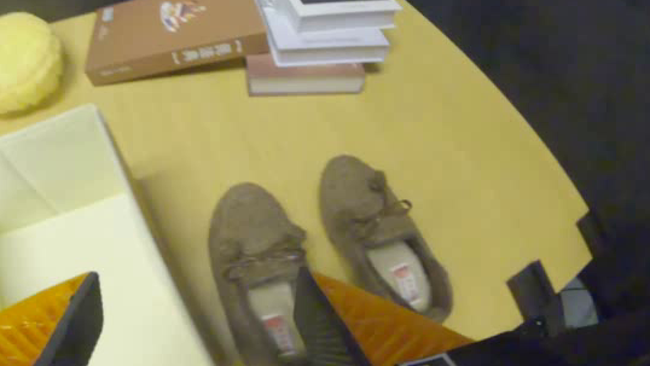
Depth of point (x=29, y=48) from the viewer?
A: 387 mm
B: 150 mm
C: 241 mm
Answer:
A
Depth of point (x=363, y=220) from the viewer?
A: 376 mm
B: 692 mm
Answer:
A
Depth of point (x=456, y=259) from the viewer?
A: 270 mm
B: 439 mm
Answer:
B
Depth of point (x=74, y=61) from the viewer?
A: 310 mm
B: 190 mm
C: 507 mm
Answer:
C
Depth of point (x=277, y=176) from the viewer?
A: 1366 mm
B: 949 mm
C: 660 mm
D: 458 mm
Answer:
D
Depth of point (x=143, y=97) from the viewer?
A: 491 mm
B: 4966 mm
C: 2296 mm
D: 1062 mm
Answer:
A
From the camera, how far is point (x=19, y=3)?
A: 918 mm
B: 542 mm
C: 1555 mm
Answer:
B
